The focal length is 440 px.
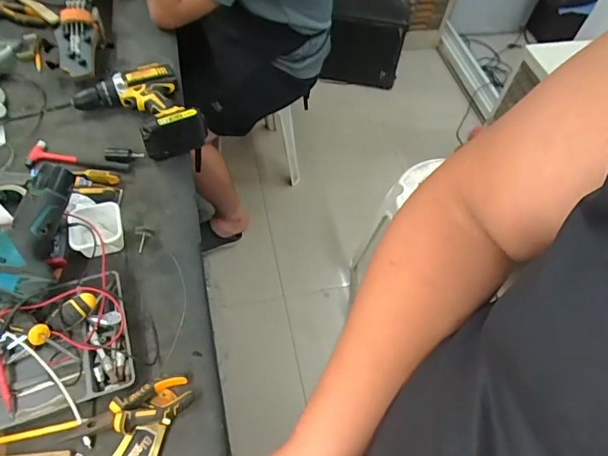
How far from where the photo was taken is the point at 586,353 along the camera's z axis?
0.18 metres

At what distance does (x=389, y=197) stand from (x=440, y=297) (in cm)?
97.6

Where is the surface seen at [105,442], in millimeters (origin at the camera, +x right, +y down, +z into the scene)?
(-242, 261, 540)

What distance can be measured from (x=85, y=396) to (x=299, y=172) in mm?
1313

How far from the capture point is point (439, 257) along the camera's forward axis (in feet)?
1.11

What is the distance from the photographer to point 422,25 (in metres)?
2.23

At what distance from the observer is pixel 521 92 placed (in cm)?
128.9

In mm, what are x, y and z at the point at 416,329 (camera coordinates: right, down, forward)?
(87, 78, 342)

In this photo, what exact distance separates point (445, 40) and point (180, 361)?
2337 millimetres

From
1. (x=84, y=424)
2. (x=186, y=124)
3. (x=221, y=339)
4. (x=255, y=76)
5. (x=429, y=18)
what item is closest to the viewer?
(x=84, y=424)

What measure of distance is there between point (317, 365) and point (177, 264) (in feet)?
2.74

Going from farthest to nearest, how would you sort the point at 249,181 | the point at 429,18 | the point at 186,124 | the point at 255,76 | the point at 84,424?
the point at 429,18, the point at 249,181, the point at 255,76, the point at 186,124, the point at 84,424

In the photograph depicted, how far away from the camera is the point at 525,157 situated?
29.2cm

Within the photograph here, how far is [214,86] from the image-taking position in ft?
3.84

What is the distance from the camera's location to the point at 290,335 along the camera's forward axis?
4.735 feet

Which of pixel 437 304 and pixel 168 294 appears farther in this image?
pixel 168 294

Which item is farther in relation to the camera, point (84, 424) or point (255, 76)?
point (255, 76)

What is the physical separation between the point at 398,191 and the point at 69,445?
3.088ft

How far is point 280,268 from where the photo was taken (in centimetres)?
155.5

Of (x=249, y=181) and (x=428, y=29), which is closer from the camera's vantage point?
(x=249, y=181)

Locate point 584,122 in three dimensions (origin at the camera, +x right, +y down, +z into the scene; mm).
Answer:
(156, -59, 247)

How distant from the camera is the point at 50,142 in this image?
32.19 inches

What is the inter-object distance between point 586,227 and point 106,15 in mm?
1195
